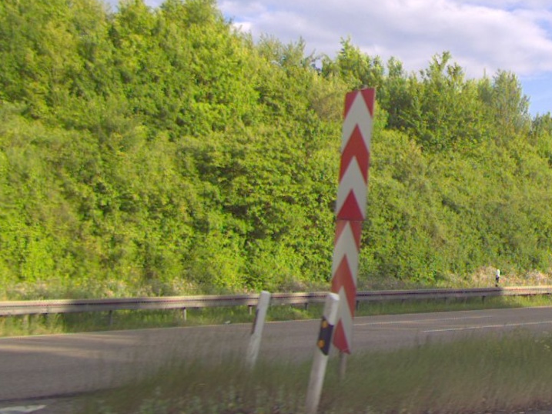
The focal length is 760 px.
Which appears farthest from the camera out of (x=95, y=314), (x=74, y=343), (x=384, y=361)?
(x=95, y=314)

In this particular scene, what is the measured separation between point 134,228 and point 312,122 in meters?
7.76

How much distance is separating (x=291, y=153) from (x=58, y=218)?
855cm

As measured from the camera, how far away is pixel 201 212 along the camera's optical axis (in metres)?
28.6

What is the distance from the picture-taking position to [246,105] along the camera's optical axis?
38.3 metres

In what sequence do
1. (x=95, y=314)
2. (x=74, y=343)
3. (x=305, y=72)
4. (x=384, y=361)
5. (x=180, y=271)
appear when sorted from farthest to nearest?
(x=305, y=72)
(x=180, y=271)
(x=95, y=314)
(x=74, y=343)
(x=384, y=361)

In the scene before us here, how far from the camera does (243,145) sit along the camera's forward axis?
2859 cm

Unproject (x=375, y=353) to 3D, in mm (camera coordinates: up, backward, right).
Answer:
(-1539, -8213, 1082)

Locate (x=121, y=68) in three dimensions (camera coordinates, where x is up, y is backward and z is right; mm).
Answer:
(5670, -34814, -6365)

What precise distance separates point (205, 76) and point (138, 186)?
1352 centimetres

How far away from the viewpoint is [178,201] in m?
27.2

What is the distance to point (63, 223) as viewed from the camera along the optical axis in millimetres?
26618

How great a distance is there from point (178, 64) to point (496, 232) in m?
16.8

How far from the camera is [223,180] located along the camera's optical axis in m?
29.1

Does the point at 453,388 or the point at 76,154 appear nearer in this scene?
the point at 453,388

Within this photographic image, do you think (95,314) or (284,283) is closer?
(95,314)

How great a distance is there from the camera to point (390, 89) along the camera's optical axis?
48.6 meters

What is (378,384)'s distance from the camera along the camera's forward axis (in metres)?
6.43

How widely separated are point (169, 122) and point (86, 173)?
805cm

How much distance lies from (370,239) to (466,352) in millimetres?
23418

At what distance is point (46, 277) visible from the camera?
2514 centimetres

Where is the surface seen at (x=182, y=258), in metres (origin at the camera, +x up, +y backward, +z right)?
(-1.78, -28.20, -3.17)

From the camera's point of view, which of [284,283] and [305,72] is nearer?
[284,283]
